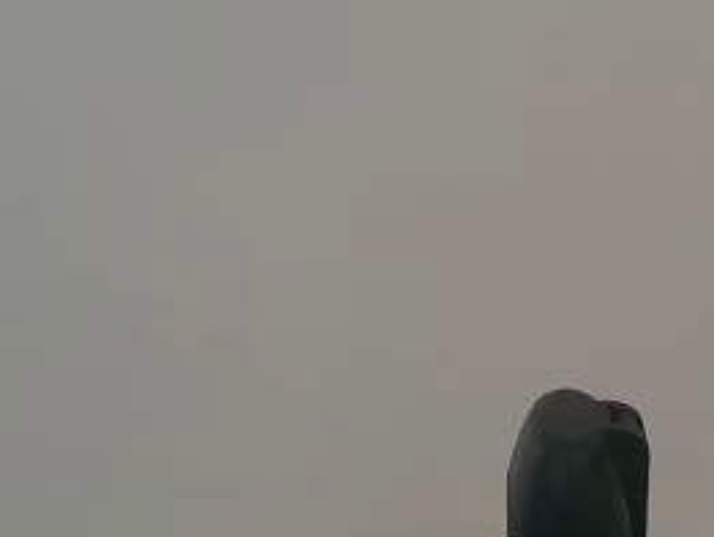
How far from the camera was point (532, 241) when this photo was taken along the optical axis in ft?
1.634

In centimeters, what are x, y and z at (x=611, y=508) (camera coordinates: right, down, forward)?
(3.7, 3.4, 14.9)

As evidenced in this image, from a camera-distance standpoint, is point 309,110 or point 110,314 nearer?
point 309,110

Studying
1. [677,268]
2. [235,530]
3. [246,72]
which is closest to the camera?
[677,268]

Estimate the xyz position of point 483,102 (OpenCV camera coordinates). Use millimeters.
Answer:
(58, -75, 494)

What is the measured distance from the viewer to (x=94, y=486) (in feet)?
2.021

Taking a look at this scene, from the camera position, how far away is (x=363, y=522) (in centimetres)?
56.0

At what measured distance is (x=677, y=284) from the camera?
477 mm

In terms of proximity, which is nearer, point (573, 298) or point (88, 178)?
point (573, 298)

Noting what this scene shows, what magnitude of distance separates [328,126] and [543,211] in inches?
4.30

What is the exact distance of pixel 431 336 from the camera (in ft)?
1.722

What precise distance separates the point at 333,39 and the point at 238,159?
2.98 inches

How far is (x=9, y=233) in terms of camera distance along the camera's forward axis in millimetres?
596

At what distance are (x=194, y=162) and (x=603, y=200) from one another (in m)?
0.201

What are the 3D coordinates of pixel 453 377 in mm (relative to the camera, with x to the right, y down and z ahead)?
(48, 54, 525)

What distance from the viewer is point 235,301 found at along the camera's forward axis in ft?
1.832

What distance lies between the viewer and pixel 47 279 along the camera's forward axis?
0.594 metres

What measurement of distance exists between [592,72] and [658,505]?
0.207 meters

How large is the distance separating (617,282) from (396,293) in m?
0.108

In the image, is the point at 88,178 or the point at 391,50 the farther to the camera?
the point at 88,178

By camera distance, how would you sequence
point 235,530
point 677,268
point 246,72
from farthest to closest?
1. point 235,530
2. point 246,72
3. point 677,268

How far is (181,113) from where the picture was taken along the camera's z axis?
54.7 cm

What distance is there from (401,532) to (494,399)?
93 millimetres
